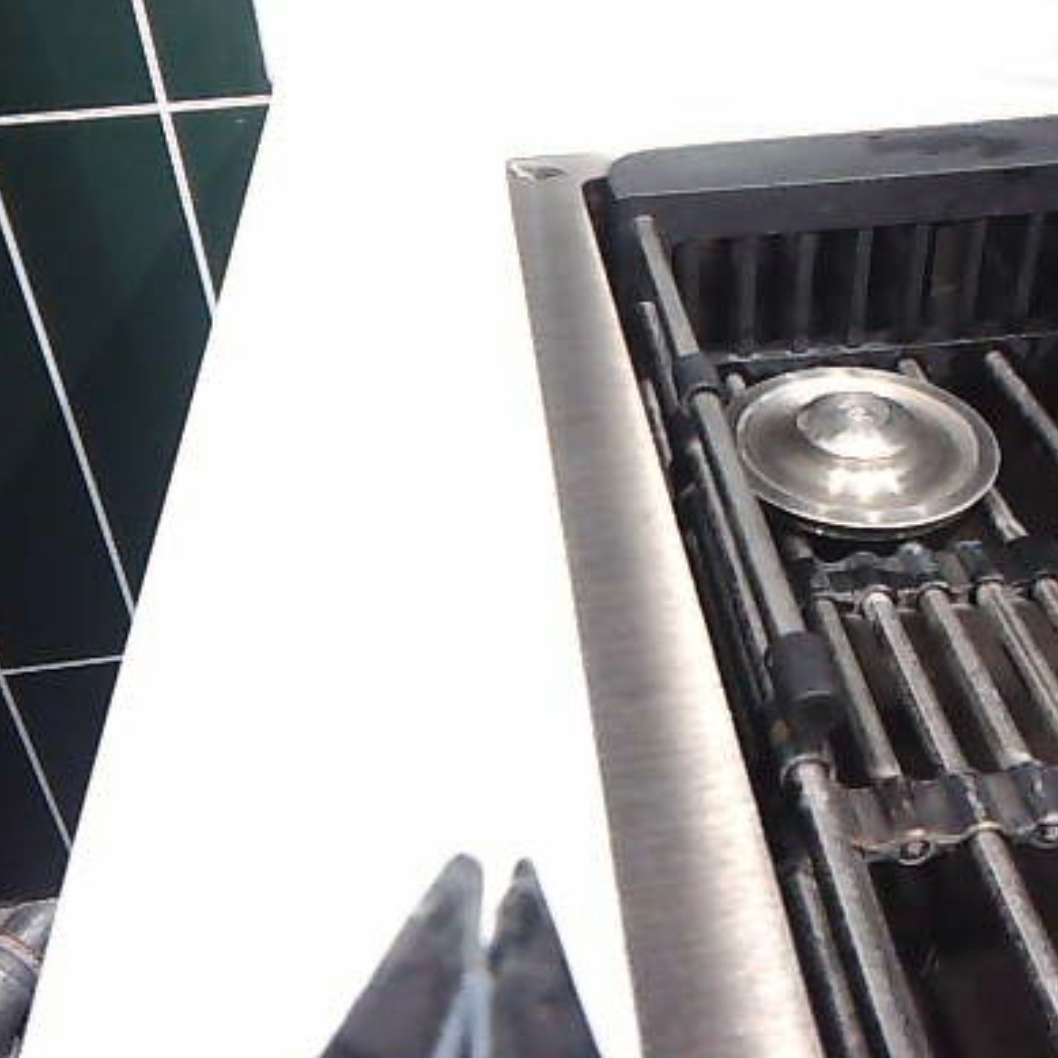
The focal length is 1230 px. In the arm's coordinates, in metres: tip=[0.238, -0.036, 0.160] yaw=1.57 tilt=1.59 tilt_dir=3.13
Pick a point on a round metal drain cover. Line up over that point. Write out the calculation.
Round metal drain cover: pixel (863, 447)
Spot straight below the gripper: below the picture
Error right in the picture ≈ 0.077 m
Error up in the picture ≈ 0.257 m
Picture right, in the arm's axes = (cos(yaw), sin(yaw)) = (cos(1.57), sin(1.57)) = (0.001, 1.000)
Picture up, in the arm's axes = (-sin(yaw), cos(yaw)) = (-1.000, 0.001)
Move = error right × picture right + error up × picture up = 0.077 × (0.001, 1.000) + 0.257 × (-1.000, 0.001) = (-0.257, 0.077) m
New position = tip + move = (0.238, -0.036) + (-0.257, 0.077) = (-0.019, 0.041) m
Length of the move = √((-0.257)² + 0.077²) = 0.268 m
Lined up to begin with (within 0.02 m)? 0.268 ≥ 0.02, so no
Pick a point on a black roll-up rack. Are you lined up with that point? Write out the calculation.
Black roll-up rack: pixel (1026, 681)
Spot straight below the gripper: below the picture
Error right in the picture ≈ 0.105 m
Error up in the picture ≈ 0.181 m
Picture right, in the arm's axes = (cos(yaw), sin(yaw)) = (cos(1.57), sin(1.57)) = (0.001, 1.000)
Picture up, in the arm's axes = (-sin(yaw), cos(yaw)) = (-1.000, 0.001)
Move = error right × picture right + error up × picture up = 0.105 × (0.001, 1.000) + 0.181 × (-1.000, 0.001) = (-0.181, 0.105) m
New position = tip + move = (0.238, -0.036) + (-0.181, 0.105) = (0.057, 0.069) m
Length of the move = √((-0.181)² + 0.105²) = 0.209 m
Lined up (within 0.02 m)? 0.209 ≥ 0.02, so no
